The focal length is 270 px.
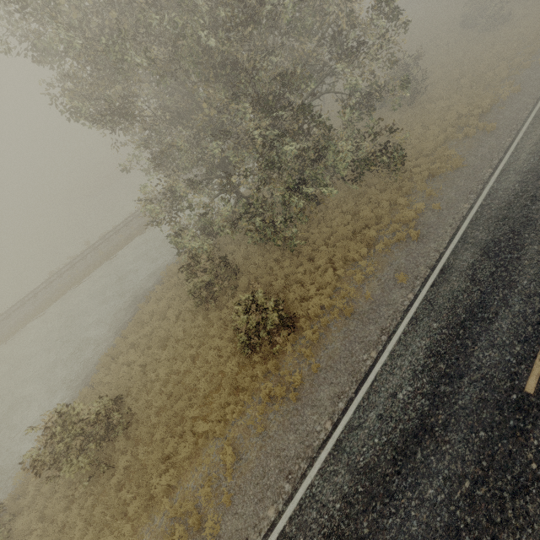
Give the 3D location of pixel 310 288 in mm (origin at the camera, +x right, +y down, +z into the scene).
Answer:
(1955, 885, 13172)

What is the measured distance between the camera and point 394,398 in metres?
8.59

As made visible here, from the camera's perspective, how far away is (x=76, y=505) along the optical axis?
1059cm

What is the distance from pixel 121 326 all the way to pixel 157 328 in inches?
156

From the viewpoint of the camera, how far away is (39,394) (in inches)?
687

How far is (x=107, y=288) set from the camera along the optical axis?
77.9 ft

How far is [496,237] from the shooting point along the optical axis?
35.9ft

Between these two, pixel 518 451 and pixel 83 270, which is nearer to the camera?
pixel 518 451

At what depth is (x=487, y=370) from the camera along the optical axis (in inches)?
316

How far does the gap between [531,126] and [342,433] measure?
18.7 metres

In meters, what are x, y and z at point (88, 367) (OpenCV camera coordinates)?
(-11.50, 6.16, 17.08)

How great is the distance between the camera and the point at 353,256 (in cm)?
1355

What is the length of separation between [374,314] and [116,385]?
519 inches

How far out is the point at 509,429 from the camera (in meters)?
6.99

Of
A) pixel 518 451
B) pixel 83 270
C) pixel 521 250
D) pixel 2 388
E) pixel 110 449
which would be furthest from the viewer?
pixel 83 270

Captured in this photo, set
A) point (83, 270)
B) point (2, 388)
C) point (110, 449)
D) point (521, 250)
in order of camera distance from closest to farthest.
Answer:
point (521, 250) → point (110, 449) → point (2, 388) → point (83, 270)

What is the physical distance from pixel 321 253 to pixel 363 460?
29.8 ft

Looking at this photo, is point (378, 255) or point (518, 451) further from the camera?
point (378, 255)

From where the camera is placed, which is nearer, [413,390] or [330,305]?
[413,390]

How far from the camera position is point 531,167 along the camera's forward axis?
12.7 meters

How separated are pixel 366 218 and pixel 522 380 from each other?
32.2 ft
